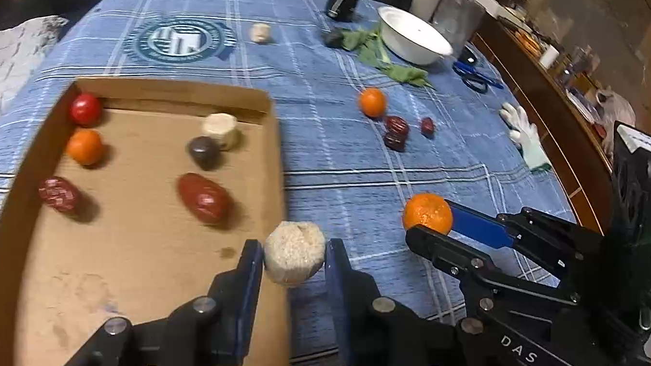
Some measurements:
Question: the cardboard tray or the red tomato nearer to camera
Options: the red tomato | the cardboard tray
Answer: the cardboard tray

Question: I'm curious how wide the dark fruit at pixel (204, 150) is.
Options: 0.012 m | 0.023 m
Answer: 0.023 m

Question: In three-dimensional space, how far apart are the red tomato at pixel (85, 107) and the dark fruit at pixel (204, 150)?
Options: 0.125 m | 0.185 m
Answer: 0.125 m

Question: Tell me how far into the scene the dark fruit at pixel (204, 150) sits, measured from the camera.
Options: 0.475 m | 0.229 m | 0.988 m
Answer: 0.229 m

